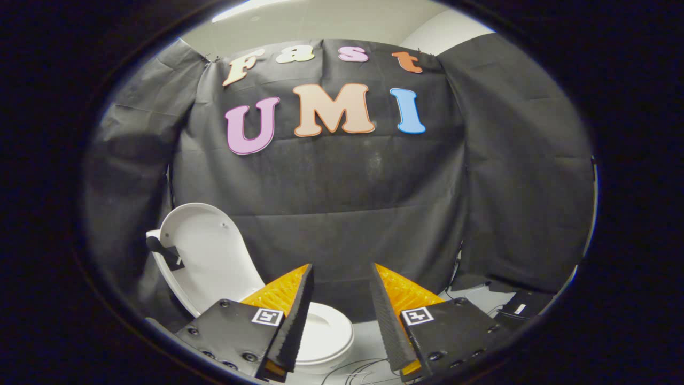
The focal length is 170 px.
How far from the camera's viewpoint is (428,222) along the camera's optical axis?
0.834 meters

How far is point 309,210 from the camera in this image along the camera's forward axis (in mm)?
754

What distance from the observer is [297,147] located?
0.701 m

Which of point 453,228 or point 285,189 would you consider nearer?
point 285,189

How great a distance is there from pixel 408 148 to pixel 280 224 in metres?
0.718

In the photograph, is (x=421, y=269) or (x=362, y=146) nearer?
(x=362, y=146)

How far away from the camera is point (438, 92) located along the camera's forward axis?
2.484 ft

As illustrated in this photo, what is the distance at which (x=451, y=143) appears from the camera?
0.812 meters

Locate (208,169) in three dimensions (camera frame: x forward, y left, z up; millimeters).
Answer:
(663, 682, 172)

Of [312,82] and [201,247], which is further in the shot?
[312,82]

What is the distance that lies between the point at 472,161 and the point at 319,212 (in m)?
0.928

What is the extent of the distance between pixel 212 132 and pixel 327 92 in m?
0.632

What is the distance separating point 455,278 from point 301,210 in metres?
1.103

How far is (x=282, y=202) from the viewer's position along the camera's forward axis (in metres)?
0.737

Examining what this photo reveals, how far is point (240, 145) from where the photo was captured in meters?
0.681

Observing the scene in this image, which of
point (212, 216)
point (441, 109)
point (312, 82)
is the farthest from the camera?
point (441, 109)

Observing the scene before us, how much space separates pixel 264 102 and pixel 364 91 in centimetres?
48.4

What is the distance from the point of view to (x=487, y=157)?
746mm

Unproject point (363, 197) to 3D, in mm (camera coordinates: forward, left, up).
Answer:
(775, -79, 12)

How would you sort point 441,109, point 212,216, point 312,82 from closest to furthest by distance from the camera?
point 212,216 → point 312,82 → point 441,109

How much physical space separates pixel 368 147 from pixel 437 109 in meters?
0.529

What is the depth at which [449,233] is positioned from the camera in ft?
2.851

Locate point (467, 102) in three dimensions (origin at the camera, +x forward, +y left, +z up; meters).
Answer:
(0.747, -0.781, 0.711)
